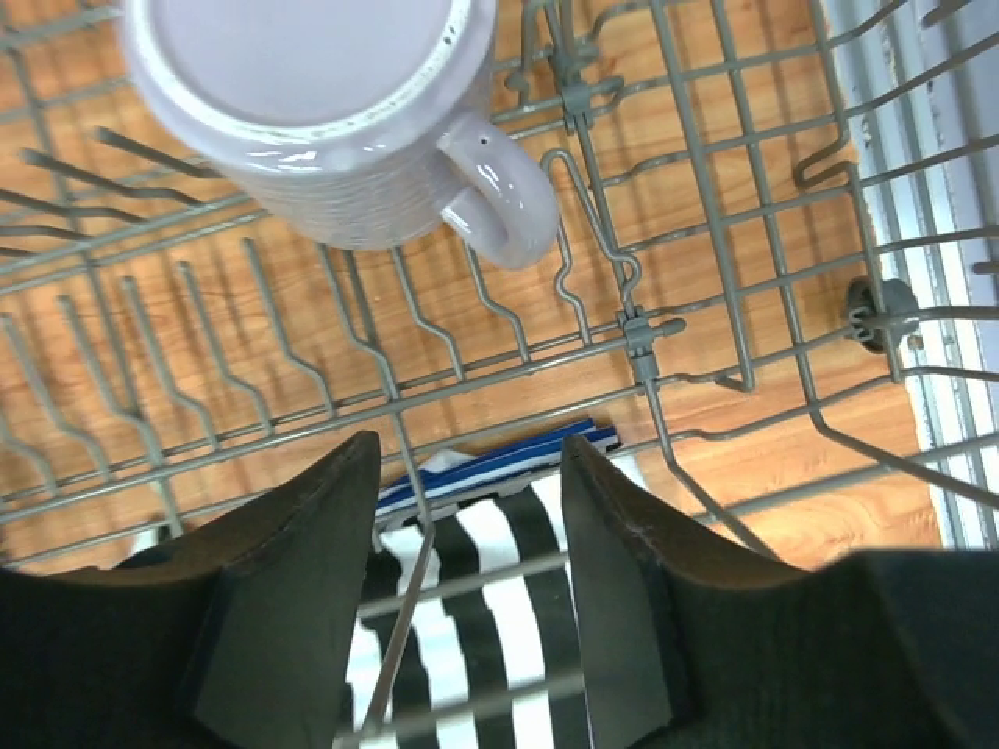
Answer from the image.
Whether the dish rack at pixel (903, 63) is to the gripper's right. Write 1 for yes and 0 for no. 1
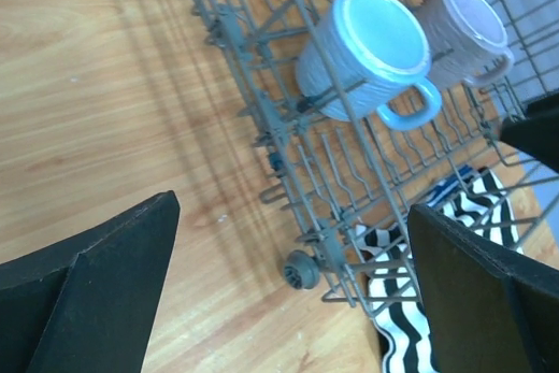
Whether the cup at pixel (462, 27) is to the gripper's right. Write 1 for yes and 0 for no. 1
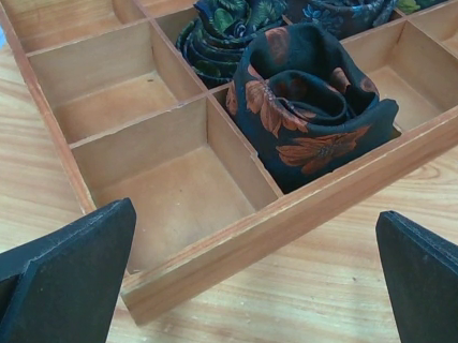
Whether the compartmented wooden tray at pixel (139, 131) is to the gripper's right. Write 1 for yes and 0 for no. 0
